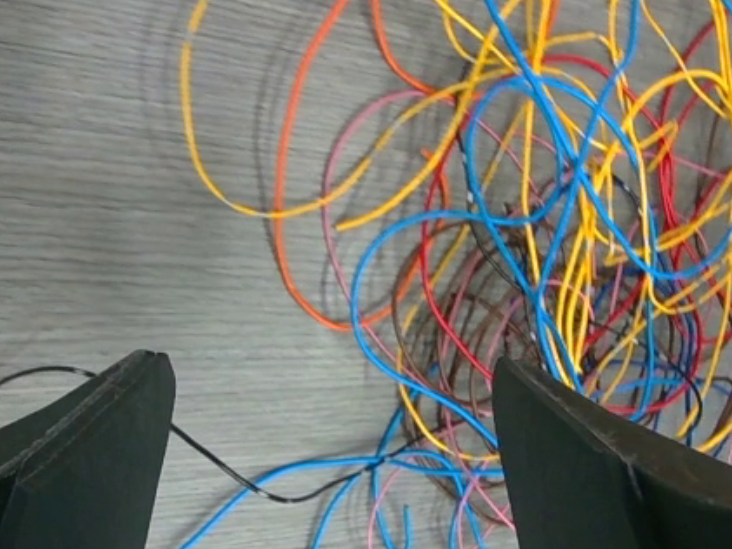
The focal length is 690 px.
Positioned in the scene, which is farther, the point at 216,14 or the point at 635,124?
the point at 635,124

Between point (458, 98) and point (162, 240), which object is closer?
point (162, 240)

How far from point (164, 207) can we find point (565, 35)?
0.515 ft

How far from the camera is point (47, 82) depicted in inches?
7.04

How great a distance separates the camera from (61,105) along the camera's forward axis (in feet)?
0.596

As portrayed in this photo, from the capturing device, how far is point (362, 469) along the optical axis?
238 mm

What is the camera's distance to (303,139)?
0.215 meters

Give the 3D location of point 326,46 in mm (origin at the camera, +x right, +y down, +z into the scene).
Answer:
(-12, -71, 212)

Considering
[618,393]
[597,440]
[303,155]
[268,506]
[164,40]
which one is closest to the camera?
[597,440]

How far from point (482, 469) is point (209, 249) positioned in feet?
0.451

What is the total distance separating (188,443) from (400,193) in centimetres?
10.5

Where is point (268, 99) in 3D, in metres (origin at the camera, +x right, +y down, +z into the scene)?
(-0.030, -0.053, 0.207)

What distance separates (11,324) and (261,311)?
73mm

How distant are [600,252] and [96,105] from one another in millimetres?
195

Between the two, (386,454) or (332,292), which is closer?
(332,292)

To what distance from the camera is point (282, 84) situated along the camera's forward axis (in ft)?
0.682

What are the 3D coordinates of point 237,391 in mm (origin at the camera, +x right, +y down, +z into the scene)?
(-42, 39, 222)

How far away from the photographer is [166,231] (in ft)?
0.660

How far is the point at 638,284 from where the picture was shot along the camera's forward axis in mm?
285

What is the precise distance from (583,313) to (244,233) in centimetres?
12.9

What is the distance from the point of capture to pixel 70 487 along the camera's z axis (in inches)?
3.61

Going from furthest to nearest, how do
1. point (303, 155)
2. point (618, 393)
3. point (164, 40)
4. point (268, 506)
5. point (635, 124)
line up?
point (618, 393) > point (635, 124) > point (268, 506) > point (303, 155) > point (164, 40)

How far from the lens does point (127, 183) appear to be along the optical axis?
19.3cm
